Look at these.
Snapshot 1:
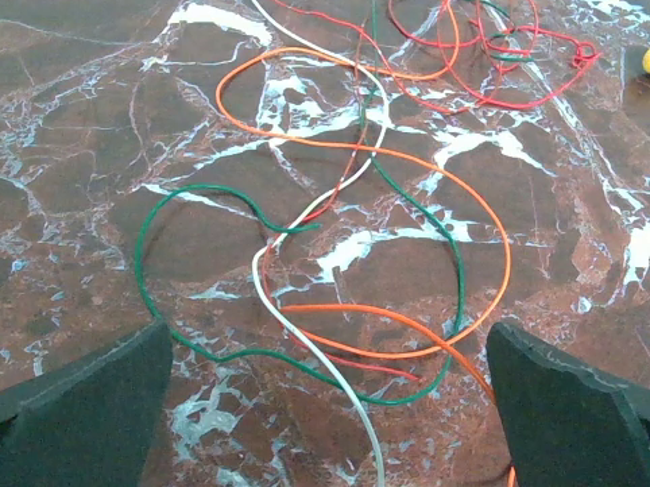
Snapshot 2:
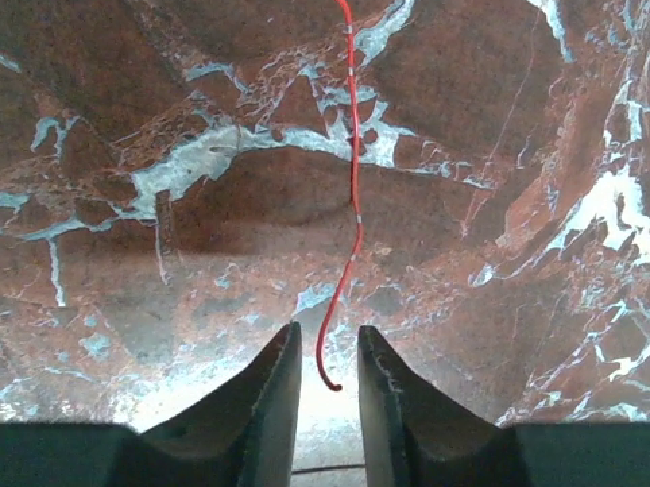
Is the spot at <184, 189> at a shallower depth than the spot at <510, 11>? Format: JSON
{"value": true}

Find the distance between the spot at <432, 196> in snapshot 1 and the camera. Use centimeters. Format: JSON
{"value_cm": 28.0}

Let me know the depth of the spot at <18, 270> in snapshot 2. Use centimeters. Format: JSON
{"value_cm": 14.1}

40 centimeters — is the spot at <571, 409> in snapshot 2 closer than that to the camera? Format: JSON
{"value": true}

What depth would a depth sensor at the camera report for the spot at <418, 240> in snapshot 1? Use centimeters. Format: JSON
{"value_cm": 26.3}

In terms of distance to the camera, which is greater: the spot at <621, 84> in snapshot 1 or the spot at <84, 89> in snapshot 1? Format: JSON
{"value": "spot at <621, 84> in snapshot 1"}

